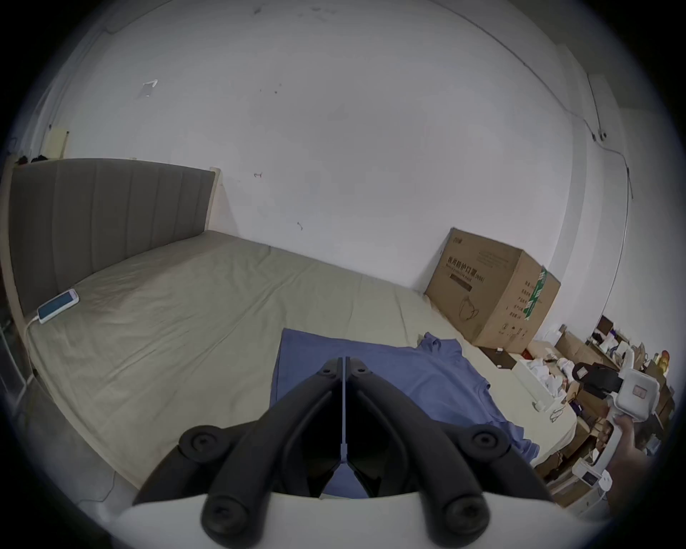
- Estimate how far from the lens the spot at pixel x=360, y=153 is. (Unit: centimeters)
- 103.2 centimeters
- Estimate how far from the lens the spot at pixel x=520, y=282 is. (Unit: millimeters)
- 690 millimeters
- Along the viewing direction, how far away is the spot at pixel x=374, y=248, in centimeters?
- 123.3 centimeters
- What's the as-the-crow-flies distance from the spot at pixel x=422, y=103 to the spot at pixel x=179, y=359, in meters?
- 1.628 meters
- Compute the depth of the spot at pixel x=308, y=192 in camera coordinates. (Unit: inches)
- 42.9 inches
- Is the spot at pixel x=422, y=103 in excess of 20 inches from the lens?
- yes
